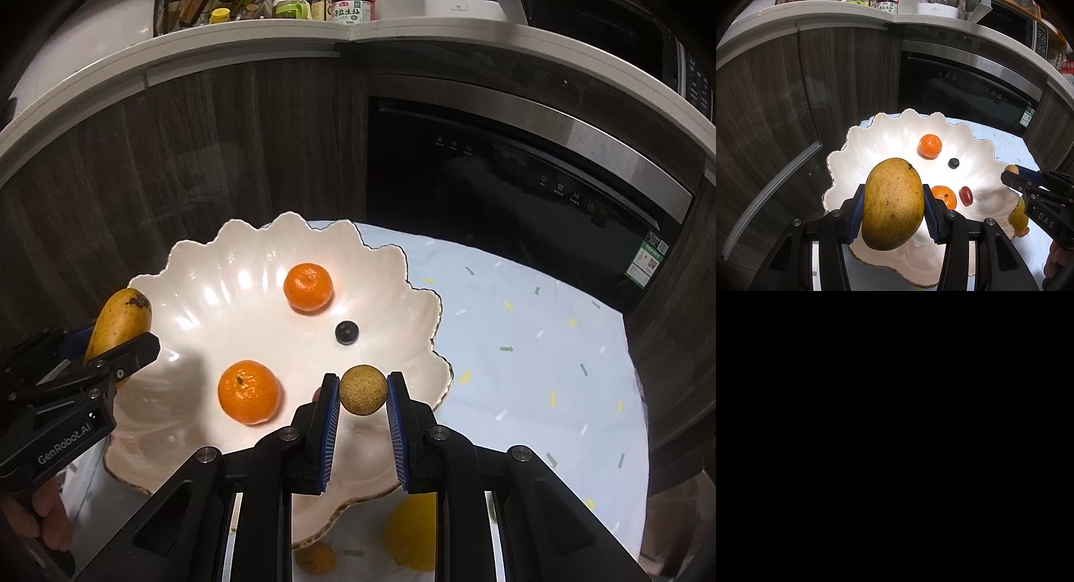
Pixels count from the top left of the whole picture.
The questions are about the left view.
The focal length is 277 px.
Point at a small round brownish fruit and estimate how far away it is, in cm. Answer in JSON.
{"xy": [362, 389], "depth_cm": 10.6}
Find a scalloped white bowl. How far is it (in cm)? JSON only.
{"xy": [192, 263], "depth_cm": 24.1}
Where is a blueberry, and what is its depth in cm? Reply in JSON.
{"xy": [346, 332], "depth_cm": 23.4}
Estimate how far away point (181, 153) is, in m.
0.302
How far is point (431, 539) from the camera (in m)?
0.104
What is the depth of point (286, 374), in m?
0.220
